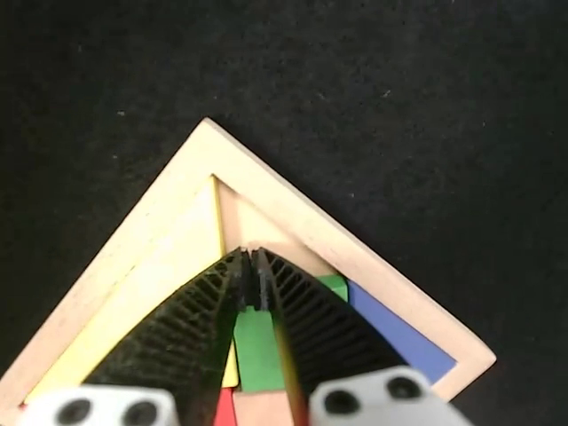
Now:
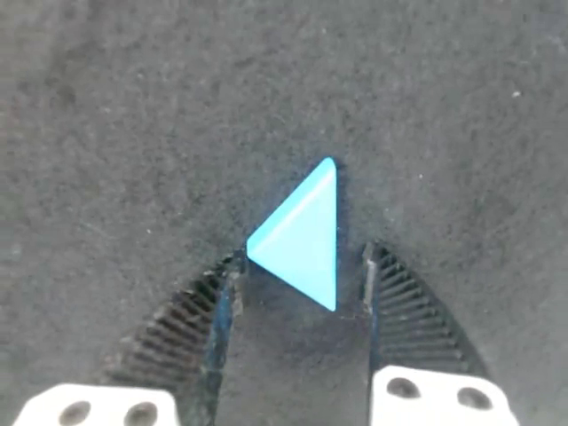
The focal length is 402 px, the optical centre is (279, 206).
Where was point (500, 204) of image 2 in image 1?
out of view
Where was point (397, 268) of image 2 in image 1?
on the gripper
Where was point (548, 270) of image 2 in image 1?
out of view
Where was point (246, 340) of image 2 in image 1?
out of view
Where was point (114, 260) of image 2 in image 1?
out of view
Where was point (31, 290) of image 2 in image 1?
out of view
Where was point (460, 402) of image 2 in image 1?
on the gripper
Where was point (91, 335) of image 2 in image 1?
out of view
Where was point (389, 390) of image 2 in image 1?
on the gripper
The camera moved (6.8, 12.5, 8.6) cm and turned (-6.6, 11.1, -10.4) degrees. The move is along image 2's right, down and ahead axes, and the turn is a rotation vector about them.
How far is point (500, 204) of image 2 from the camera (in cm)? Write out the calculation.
In image 1: out of view, so can't triangulate
Depth ~ 13.2 cm
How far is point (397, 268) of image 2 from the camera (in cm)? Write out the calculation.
In image 1: it moves with the camera, so can't triangulate
Depth ~ 11.2 cm
